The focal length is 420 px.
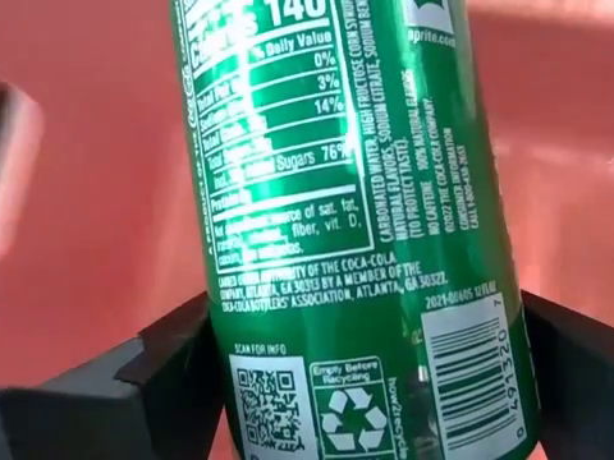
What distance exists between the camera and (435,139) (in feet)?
0.234

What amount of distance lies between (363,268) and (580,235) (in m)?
0.161

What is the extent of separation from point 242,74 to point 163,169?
158 mm

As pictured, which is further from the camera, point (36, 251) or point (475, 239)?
point (36, 251)

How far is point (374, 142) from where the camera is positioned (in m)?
0.070

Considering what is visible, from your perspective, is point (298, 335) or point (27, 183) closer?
point (298, 335)

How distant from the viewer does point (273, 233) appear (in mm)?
72

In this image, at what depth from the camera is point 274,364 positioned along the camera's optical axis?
0.071 m

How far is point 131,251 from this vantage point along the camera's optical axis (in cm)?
20.6

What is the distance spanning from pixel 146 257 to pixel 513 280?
0.598 ft

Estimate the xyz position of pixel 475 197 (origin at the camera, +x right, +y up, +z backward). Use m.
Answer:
(0.031, 0.006, -0.074)

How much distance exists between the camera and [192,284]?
21.5 centimetres

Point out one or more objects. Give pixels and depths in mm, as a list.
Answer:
- green can (348, 219): 69 mm

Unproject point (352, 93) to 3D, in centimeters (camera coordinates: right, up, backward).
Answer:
(0.8, 2.3, -7.0)

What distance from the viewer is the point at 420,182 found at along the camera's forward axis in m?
0.070

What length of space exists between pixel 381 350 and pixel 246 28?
0.061 metres

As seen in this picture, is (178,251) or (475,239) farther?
(178,251)

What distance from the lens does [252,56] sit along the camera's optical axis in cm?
7.4
